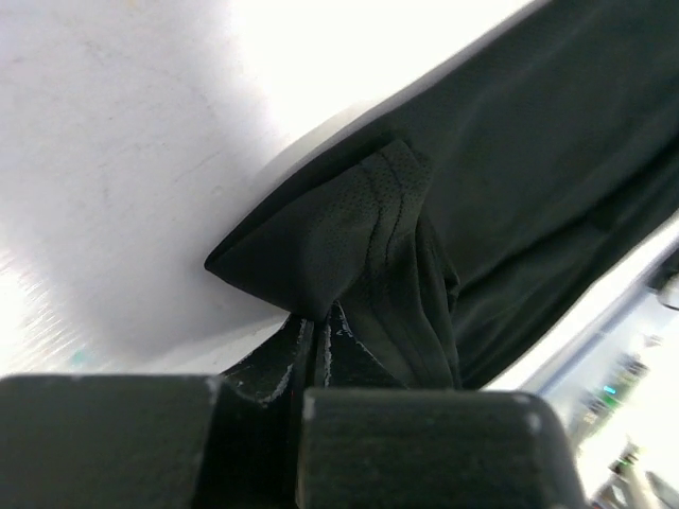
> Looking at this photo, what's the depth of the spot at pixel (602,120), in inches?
7.5 in.
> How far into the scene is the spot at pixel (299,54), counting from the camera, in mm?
97 mm.
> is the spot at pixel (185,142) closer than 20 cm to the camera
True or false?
True.
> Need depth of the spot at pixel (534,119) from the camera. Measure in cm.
16.1 cm.
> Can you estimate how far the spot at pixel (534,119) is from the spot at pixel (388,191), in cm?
7.6 cm.
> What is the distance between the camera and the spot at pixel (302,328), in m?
0.110 m.
